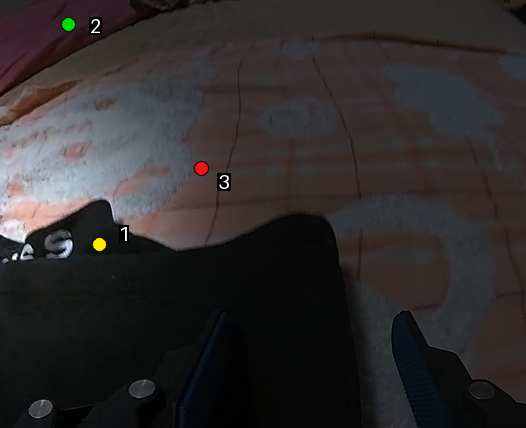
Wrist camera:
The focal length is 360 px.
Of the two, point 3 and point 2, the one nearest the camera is point 3.
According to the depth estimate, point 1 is 17.9 cm from the camera.
